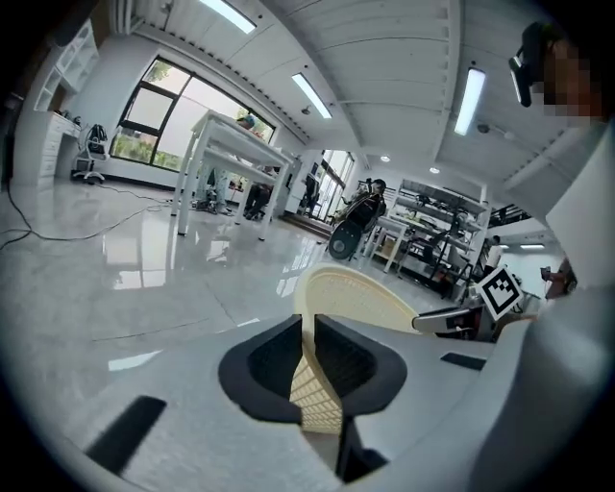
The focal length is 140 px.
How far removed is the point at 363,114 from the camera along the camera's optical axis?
2381mm

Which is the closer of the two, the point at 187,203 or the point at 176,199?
the point at 187,203

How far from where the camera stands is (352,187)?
593.5 centimetres

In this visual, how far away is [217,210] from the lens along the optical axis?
1.80 metres

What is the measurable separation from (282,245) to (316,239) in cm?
132.9

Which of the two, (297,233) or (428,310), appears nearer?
(428,310)

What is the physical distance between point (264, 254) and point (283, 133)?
4.31 metres

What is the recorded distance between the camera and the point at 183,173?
93.8 centimetres

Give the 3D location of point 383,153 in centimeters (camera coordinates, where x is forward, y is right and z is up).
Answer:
(318.7, 200.6, 237.6)

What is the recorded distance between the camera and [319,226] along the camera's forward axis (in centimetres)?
376.4

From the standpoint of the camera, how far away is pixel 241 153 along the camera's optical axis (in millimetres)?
1141

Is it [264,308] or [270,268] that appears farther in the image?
[270,268]

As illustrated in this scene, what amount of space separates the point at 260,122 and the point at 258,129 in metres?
0.22

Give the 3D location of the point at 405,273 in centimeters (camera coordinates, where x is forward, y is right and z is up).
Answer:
(261.4, 199.5, -60.1)

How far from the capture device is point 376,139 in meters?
3.06

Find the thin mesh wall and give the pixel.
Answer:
(356, 293)

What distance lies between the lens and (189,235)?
809 millimetres

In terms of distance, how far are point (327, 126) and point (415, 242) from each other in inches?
143.82
